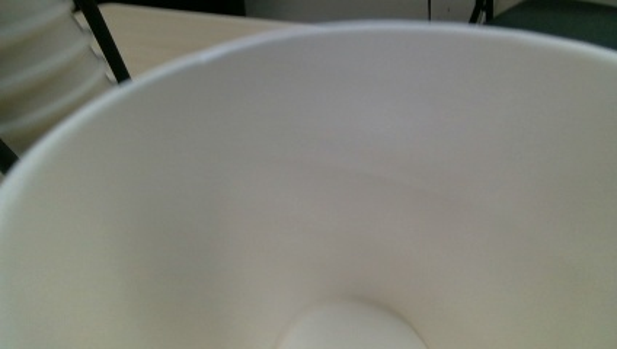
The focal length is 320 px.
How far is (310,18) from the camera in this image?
1553mm

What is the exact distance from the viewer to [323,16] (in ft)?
4.976

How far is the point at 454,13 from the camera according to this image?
4.057ft

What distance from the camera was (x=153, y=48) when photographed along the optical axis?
374mm

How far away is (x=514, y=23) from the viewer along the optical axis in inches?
34.61

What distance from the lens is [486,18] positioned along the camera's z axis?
3.062 ft

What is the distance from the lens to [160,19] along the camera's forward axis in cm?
45.4

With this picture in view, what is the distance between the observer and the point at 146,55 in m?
0.360

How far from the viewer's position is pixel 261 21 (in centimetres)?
41.4
